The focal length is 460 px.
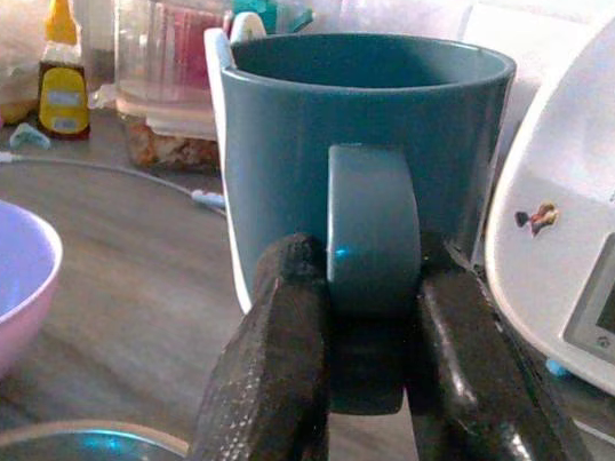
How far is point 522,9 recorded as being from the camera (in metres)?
0.493

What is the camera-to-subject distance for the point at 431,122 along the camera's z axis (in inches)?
3.68

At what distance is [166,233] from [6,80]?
281mm

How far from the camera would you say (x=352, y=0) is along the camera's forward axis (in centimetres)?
59.2

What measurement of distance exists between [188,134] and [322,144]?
1.400ft

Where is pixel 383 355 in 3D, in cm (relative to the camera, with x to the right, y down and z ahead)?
(1.3, 2.1, 7.9)

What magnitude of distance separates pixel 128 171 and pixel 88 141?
106 mm

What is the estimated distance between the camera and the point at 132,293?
0.324 metres

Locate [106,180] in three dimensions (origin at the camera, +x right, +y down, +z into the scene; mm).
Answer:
(-207, -52, 488)

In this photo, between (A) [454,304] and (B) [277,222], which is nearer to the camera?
(A) [454,304]

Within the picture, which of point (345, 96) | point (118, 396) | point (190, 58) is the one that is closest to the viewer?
point (345, 96)

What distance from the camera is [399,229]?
7.2 centimetres

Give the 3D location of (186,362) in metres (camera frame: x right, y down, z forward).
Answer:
(-0.068, 0.074, 0.265)

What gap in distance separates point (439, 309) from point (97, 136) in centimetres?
60.4

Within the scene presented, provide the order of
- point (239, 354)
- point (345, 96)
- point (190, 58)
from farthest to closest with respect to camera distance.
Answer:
1. point (190, 58)
2. point (345, 96)
3. point (239, 354)

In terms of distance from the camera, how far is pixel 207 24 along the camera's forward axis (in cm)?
52.2

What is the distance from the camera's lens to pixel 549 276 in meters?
0.262

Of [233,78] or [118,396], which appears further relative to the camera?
[118,396]

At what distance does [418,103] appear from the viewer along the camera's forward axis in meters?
0.091

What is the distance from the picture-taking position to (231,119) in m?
0.112

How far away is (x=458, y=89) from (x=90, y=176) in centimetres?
47.2

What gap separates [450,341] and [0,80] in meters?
0.588

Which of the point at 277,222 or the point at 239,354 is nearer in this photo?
the point at 239,354
